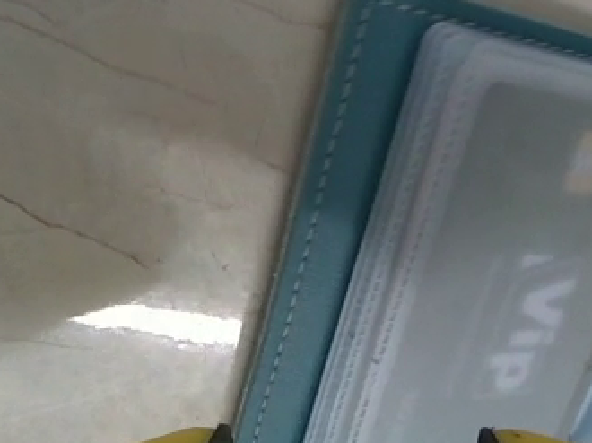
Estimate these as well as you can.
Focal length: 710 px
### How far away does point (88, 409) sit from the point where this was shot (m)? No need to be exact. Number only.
0.12

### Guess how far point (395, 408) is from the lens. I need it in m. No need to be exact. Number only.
0.12

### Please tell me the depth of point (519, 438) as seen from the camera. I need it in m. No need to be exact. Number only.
0.08

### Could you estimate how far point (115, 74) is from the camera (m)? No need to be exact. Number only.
0.10

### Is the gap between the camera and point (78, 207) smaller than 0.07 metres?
no

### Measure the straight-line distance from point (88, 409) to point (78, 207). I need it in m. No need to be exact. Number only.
0.04

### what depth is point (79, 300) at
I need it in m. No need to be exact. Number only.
0.11

